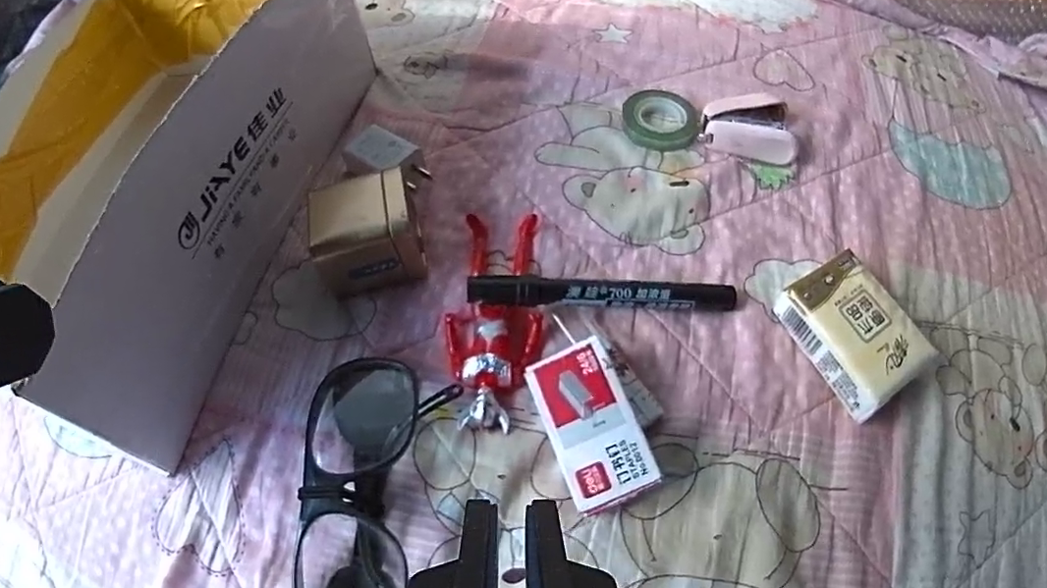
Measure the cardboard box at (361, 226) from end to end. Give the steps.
Actual span: about 5.8 cm
Edge pixels: (350, 179), (376, 288)
Span in pixels = sqrt((376 - 350)^2 + (288 - 179)^2) = 112 px
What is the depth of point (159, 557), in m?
0.27
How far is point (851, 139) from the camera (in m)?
0.34
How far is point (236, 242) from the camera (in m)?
0.31
